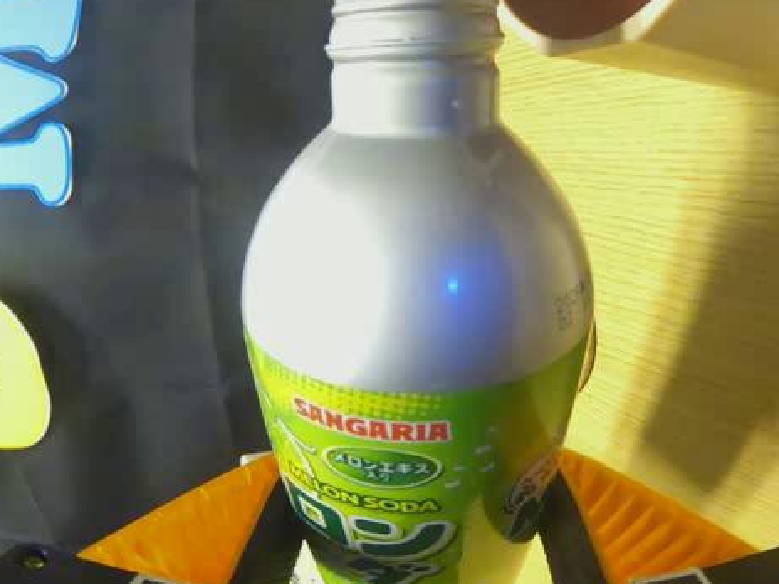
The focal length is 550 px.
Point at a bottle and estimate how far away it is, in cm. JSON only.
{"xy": [412, 318], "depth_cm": 7.5}
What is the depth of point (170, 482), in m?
0.633
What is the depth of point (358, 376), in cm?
7.7
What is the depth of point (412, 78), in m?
0.078
